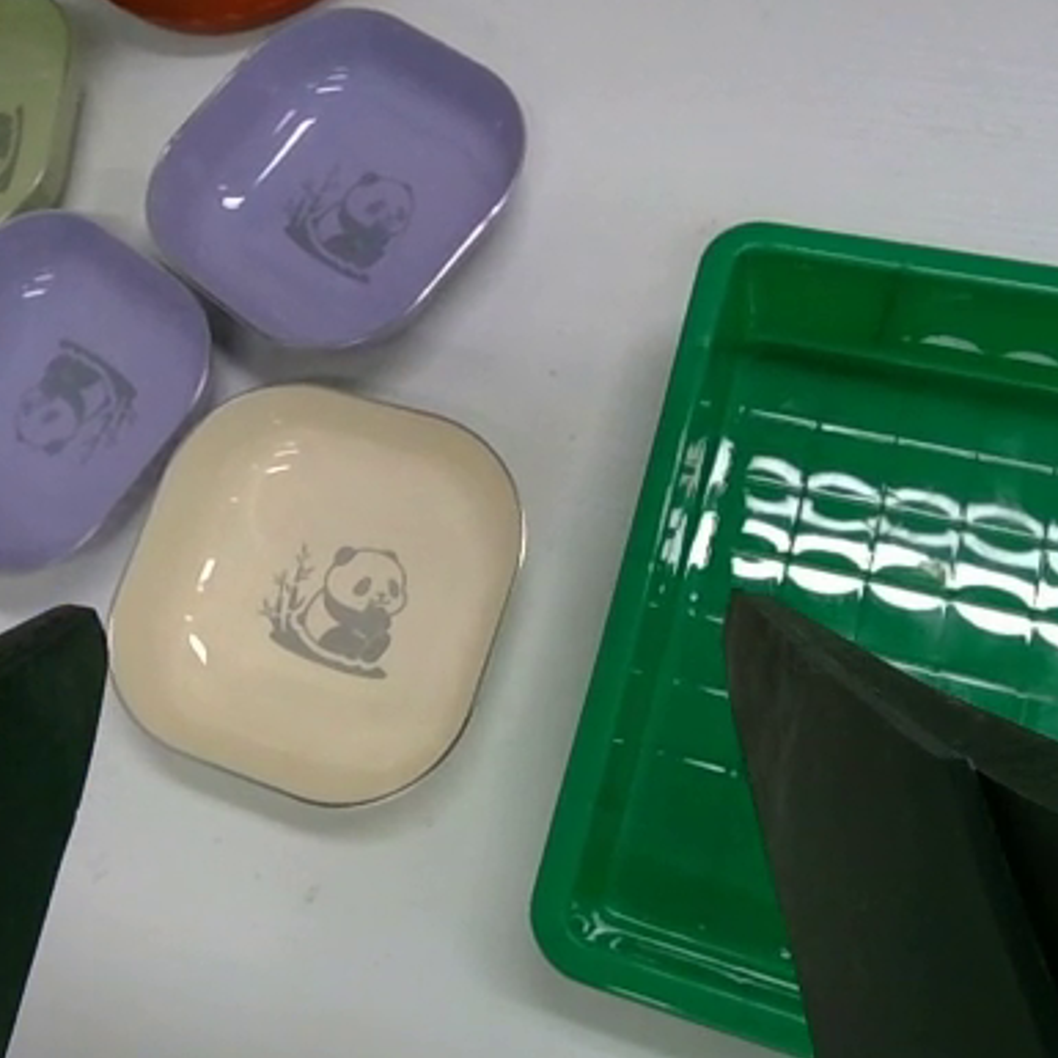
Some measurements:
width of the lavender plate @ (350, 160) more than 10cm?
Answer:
Yes.
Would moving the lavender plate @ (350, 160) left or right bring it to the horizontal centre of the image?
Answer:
Right.
